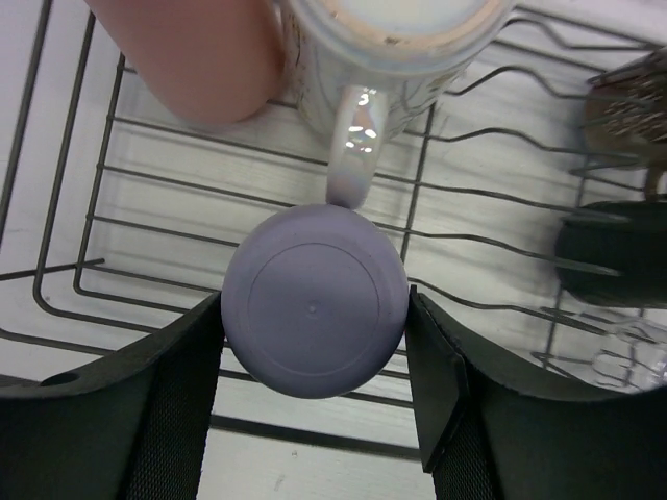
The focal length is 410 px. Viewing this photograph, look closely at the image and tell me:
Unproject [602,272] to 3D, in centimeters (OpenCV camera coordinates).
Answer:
(14.7, 1.1, 22.4)

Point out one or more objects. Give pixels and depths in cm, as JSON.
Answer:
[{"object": "cream printed ceramic mug", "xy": [396, 47], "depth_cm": 13.3}, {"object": "upturned lavender plastic tumbler", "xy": [313, 302], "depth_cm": 12.2}]

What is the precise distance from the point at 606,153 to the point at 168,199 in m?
0.281

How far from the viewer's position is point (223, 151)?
26.5 centimetres

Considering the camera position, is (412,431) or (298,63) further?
(412,431)

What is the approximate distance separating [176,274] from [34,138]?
124mm

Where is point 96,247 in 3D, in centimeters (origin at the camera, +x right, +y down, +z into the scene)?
(-15.7, -0.4, 26.0)

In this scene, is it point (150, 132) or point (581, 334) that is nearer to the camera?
point (150, 132)

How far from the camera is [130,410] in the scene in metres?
0.073

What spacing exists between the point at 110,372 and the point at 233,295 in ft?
0.150

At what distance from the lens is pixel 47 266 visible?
257 mm

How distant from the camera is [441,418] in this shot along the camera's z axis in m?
0.098

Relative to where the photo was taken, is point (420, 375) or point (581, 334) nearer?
point (420, 375)

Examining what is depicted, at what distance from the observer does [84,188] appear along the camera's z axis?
258 millimetres

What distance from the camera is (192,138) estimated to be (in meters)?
0.263

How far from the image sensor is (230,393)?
0.270 m

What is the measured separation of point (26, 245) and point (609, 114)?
369 mm

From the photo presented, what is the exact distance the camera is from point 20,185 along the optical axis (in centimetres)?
25.5
